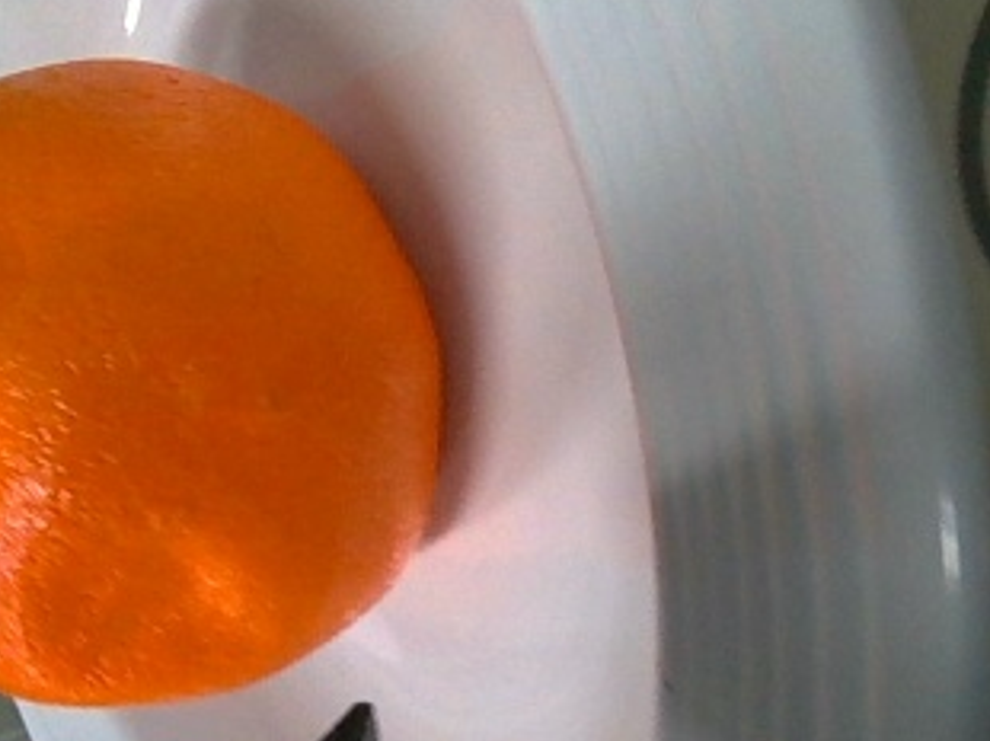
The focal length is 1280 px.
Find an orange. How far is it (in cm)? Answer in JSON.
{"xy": [142, 372], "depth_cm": 12.1}
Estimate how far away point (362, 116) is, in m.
0.15
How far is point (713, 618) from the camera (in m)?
0.09
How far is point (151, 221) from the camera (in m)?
0.12
